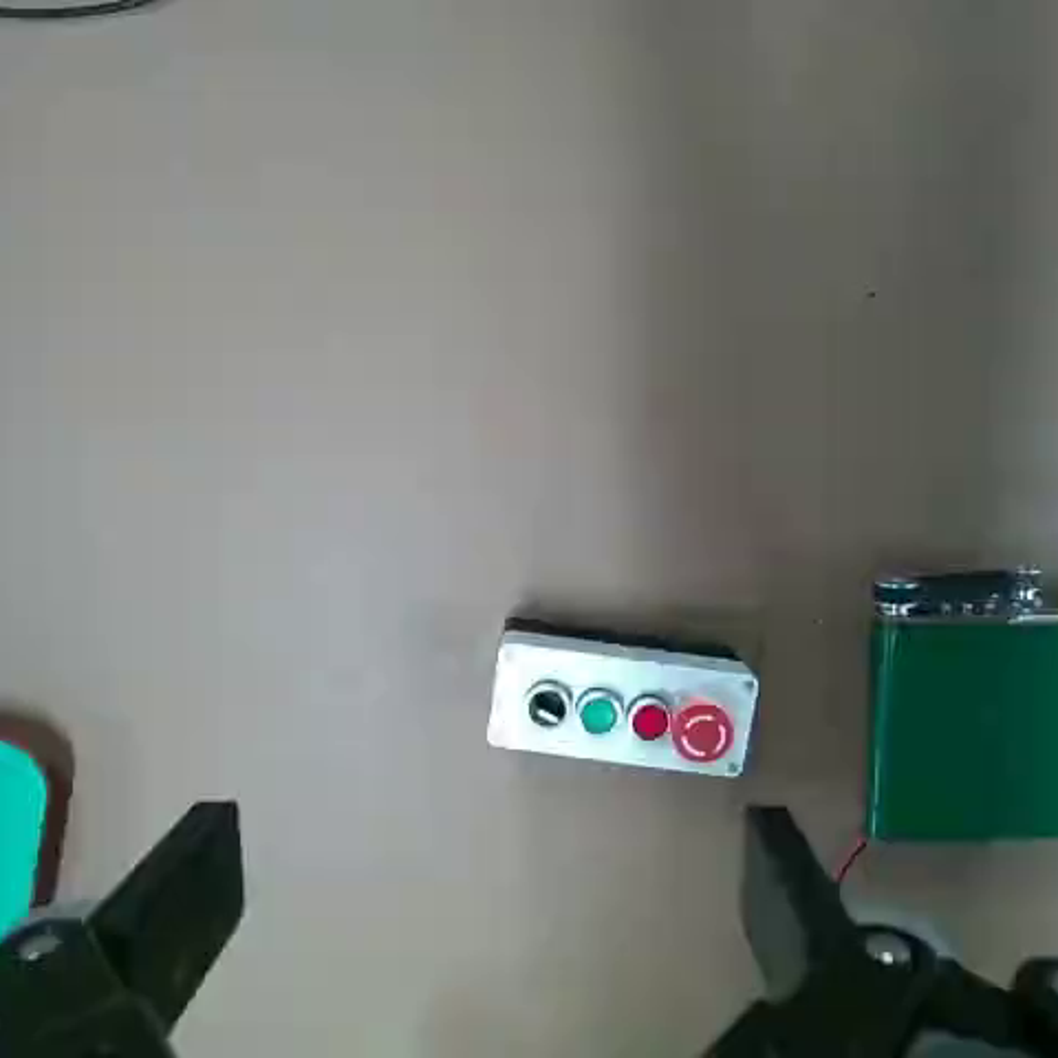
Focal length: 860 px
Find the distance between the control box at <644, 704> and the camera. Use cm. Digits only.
54.7
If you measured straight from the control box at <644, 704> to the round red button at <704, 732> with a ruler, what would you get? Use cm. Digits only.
4.1
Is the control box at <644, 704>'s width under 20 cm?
Yep.
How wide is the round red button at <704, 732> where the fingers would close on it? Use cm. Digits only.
3.6
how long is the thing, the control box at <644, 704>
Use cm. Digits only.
17.1
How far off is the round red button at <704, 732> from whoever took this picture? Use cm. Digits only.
53.7
